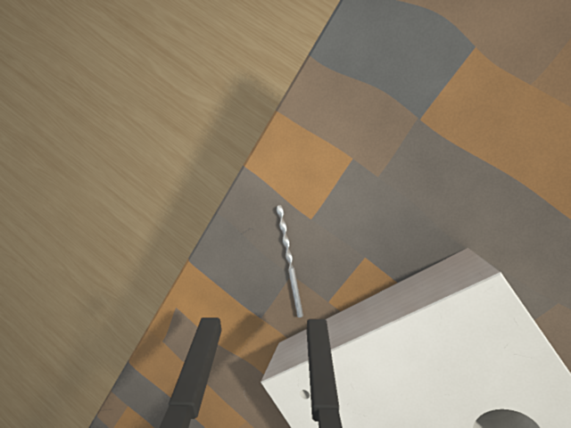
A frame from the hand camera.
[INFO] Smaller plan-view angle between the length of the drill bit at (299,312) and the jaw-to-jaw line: 79 degrees
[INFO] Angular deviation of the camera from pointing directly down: 18 degrees
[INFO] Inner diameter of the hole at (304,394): 0.5 cm
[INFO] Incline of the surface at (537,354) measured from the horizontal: 0 degrees
